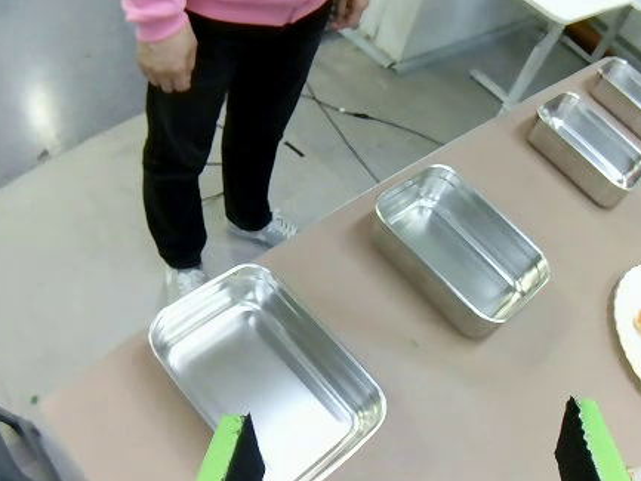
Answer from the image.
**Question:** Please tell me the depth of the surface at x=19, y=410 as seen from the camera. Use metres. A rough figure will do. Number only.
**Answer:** 1.2

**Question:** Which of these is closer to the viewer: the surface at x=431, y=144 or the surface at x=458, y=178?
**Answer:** surface at x=458, y=178

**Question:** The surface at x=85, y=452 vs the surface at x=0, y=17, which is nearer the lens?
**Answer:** surface at x=85, y=452

